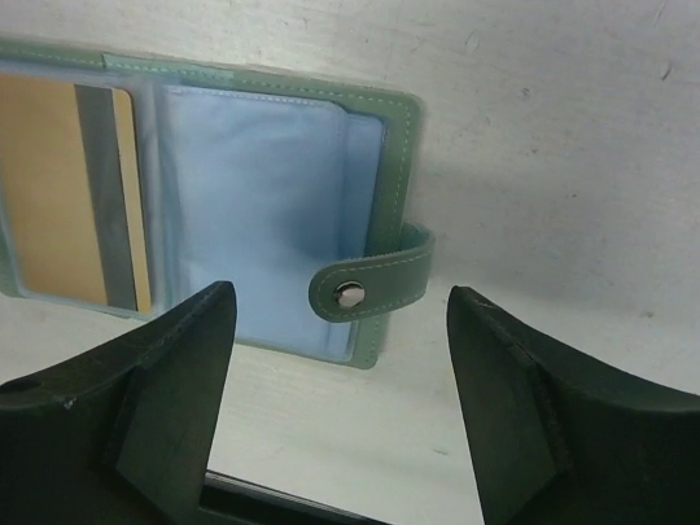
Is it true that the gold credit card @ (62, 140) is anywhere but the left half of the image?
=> no
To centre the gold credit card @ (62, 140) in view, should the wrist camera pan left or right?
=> left
